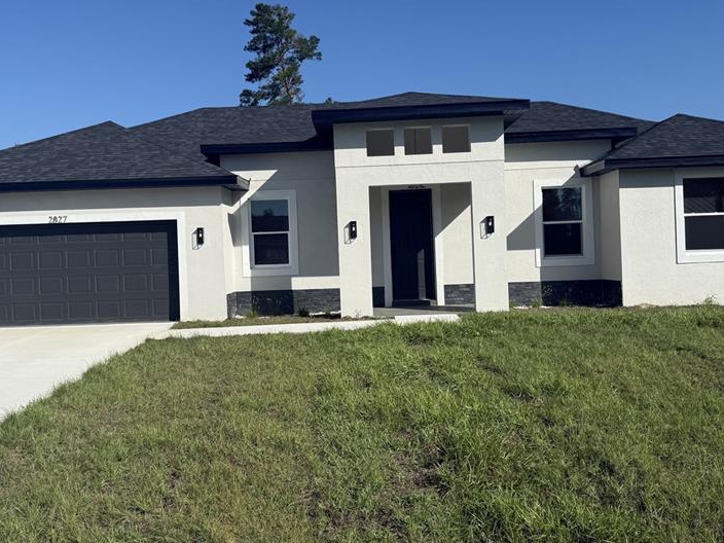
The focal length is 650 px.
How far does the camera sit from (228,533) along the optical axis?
3.93 meters

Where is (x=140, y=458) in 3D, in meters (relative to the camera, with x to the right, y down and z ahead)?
(-1.73, 1.46, 5.03)

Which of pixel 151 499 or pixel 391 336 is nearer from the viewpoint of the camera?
pixel 151 499

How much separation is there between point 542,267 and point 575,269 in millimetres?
751

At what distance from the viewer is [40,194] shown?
13.1m

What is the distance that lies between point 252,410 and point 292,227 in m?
8.56

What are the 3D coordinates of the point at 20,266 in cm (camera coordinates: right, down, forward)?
(-715, -10, 1327)

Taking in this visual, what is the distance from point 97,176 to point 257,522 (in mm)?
10787

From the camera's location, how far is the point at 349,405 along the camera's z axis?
5978 mm

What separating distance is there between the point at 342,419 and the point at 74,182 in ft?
31.5

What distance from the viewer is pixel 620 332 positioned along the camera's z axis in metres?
9.33

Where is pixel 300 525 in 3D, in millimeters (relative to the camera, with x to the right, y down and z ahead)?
(-385, 1582, 4065)

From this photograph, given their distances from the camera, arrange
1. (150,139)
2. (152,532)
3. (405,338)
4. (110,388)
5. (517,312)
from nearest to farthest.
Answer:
(152,532)
(110,388)
(405,338)
(517,312)
(150,139)

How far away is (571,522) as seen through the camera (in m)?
4.02

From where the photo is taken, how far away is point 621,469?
4623 mm

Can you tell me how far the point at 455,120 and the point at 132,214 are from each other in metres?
6.83

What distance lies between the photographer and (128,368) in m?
8.15

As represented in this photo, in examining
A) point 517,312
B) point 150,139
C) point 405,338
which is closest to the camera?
point 405,338

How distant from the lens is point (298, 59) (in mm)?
42197

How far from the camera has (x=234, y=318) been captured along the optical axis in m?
13.4

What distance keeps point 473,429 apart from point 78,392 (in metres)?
4.41

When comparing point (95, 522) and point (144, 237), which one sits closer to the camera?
point (95, 522)

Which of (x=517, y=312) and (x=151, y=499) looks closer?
(x=151, y=499)
